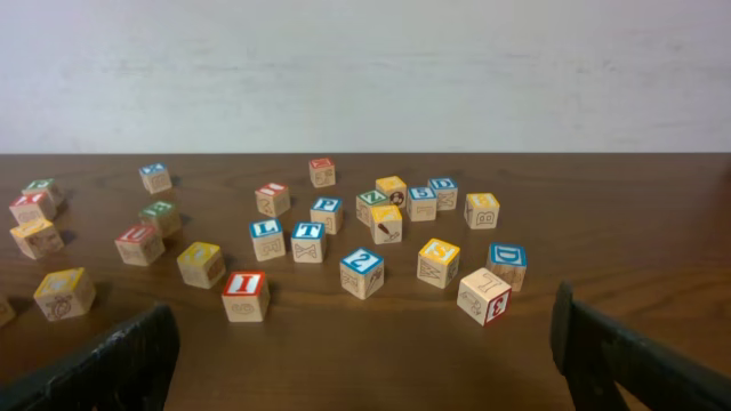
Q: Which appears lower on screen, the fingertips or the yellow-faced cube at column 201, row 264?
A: The fingertips are lower in the picture.
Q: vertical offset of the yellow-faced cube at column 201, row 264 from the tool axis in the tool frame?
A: The gripper should go 4.7 inches down.
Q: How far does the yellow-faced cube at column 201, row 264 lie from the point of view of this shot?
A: Close to 13.3 inches.
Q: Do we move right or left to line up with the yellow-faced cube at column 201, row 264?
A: Left!
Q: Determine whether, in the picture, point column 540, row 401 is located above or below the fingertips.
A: Point column 540, row 401 appears below the fingertips in the picture.
